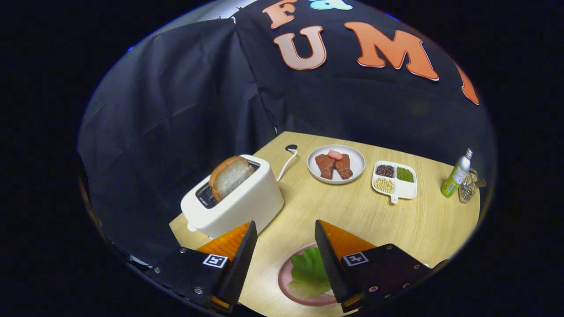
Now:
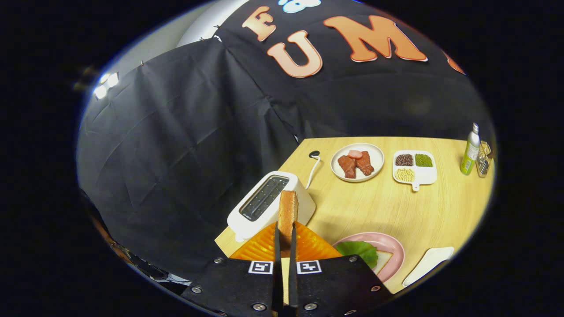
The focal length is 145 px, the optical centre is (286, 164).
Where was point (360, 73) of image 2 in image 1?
[361, 77]
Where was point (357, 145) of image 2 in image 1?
[338, 147]
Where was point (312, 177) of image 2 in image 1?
[285, 171]
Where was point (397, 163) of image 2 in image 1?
[378, 172]
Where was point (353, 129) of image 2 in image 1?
[336, 131]
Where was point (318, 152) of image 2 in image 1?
[296, 146]
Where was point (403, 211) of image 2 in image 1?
[379, 222]
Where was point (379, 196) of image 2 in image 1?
[354, 201]
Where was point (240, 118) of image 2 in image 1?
[224, 98]
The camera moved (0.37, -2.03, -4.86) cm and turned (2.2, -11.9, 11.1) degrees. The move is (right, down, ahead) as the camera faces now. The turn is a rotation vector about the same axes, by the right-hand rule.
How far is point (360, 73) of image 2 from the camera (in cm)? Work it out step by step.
In image 1: (361, 77)
Lens distortion: too large to triangulate
Depth by eye ≈ 44.8 cm
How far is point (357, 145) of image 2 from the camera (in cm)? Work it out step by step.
In image 1: (338, 147)
Lens distortion: too large to triangulate
Depth by eye ≈ 53.9 cm
